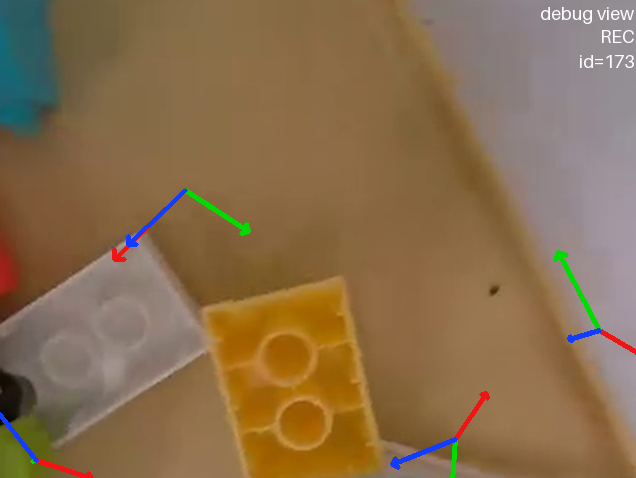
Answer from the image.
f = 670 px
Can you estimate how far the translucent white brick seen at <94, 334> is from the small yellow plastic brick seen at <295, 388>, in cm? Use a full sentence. The segment joining the small yellow plastic brick seen at <295, 388> and the translucent white brick seen at <94, 334> has a length of 5 centimetres.
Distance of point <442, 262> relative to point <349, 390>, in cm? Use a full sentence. Measured in 3D, the distance from point <349, 390> to point <442, 262> is 4 centimetres.
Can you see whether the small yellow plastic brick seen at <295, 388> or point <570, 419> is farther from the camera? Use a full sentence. In this photo, of the small yellow plastic brick seen at <295, 388> and point <570, 419>, the more distant one is point <570, 419>.
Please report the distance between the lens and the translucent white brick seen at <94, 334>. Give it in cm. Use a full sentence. The camera sees the translucent white brick seen at <94, 334> at a depth of 15 centimetres.
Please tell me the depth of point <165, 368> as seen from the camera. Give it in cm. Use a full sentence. From the viewpoint of this photo, point <165, 368> is 16 centimetres away.
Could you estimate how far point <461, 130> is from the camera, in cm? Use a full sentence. Point <461, 130> lies at roughly 16 centimetres from the camera.
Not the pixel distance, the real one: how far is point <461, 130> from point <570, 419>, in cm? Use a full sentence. The vector from point <461, 130> to point <570, 419> has a length of 8 centimetres.
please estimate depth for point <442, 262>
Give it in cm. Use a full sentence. The camera is separated from point <442, 262> by 17 centimetres.
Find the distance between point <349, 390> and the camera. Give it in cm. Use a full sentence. The camera's distance to point <349, 390> comes out to 15 centimetres.
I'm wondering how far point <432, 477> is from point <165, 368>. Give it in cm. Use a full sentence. From point <165, 368> to point <432, 477> it is 7 centimetres.
